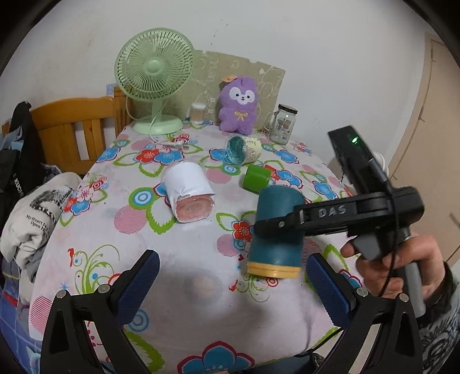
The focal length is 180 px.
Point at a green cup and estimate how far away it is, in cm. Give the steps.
Pixel: (256, 179)
Opposite edges: (252, 191), (260, 166)
Size in the image = sqrt((260 - 252)^2 + (191 - 166)^2) = 26 px
Real size ≈ 5.2 cm
Depth = focal length * real size / size in the image = 180 * 5.2 / 26 = 36.0 cm
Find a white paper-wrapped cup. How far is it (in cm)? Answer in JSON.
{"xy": [186, 183], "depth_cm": 23.5}
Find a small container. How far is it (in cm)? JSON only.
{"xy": [280, 129], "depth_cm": 58.0}
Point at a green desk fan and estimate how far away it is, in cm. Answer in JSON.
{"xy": [154, 65], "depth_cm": 30.8}
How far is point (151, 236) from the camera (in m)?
0.231
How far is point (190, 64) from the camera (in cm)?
36.0
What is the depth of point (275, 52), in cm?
48.9
